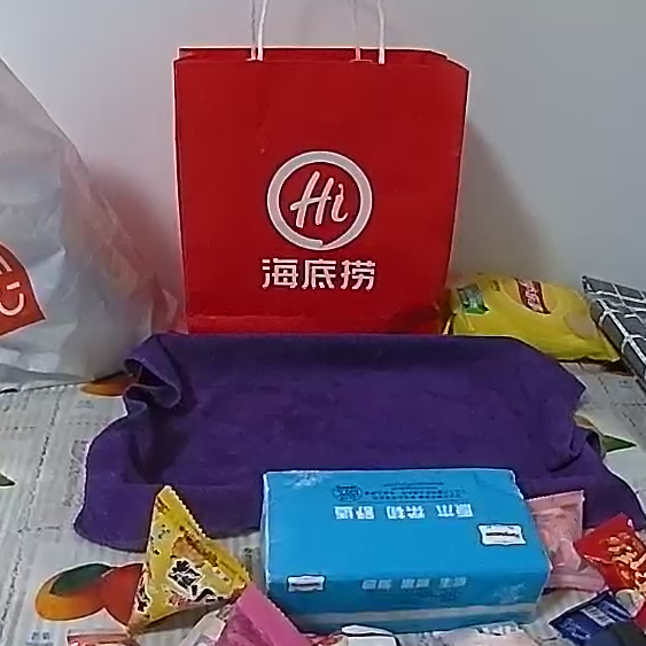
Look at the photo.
hey, in this photo is the blue tissue pack on the left or right side of the purple towel at [227, 407]?
Right
Toward the purple towel at [227, 407] in the image: is the red paper bag at [316, 158] moved up or down?
Down
what move in the camera's directions, left/right, up/down and forward/back, gets the blue tissue pack at [392, 547] to where the red paper bag at [316, 158] is? In centimeters, please.
Left by 3.4 centimeters, up by 27.4 centimeters and forward by 16.1 centimeters
What depth direction, closer to the camera or farther from it, takes the purple towel at [227, 407] to the blue tissue pack?
Closer
width of the blue tissue pack more than 7 centimeters?
Yes
